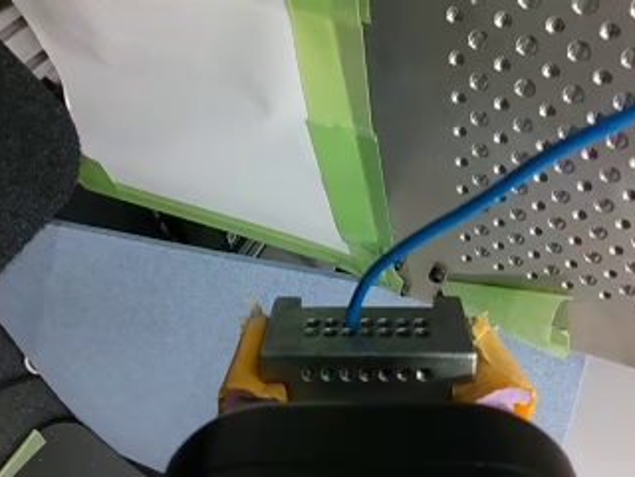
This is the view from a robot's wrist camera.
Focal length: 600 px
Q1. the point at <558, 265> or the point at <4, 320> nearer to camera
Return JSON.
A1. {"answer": "point at <558, 265>"}

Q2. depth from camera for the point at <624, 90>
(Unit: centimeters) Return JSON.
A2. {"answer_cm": 23.6}

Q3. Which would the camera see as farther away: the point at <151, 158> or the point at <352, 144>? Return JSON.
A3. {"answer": "point at <151, 158>"}

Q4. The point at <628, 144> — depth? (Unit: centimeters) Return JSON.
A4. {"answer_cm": 25.4}

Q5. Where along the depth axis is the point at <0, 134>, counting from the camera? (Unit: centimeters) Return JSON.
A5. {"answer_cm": 48.6}

